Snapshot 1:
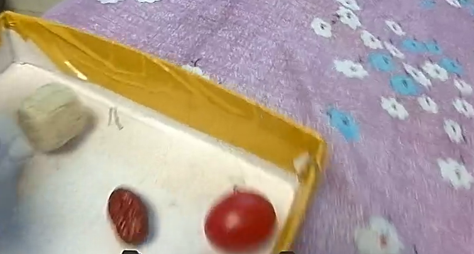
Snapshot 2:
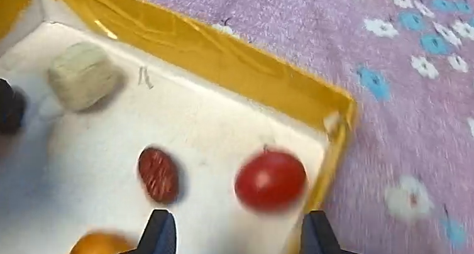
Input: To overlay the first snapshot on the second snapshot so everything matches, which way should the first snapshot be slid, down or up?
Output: up
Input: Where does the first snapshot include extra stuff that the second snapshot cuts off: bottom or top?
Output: top
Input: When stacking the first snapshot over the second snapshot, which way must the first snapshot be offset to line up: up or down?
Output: up
